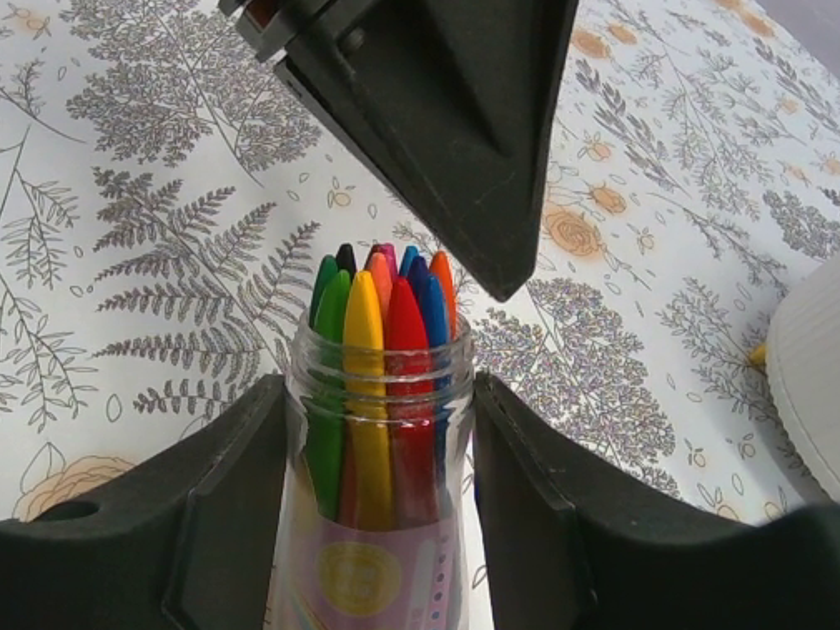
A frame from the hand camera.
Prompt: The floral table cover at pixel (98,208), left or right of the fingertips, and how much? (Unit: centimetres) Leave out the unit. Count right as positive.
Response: -10.8

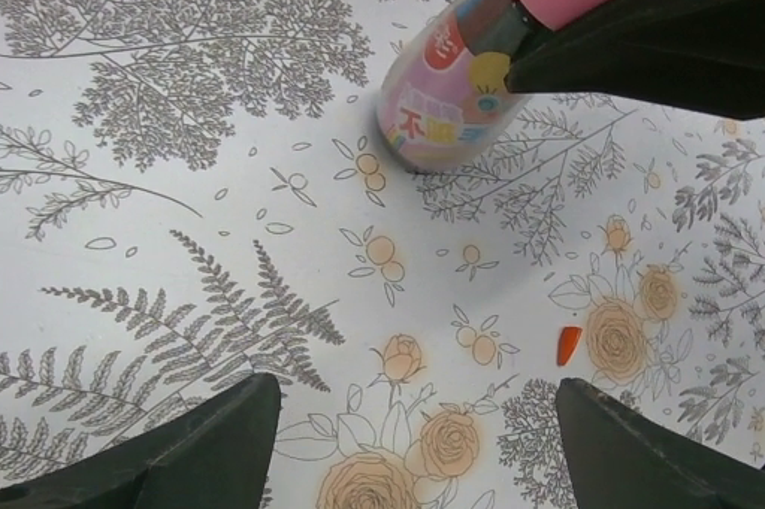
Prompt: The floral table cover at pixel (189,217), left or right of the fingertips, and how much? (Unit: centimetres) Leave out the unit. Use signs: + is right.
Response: -8.1

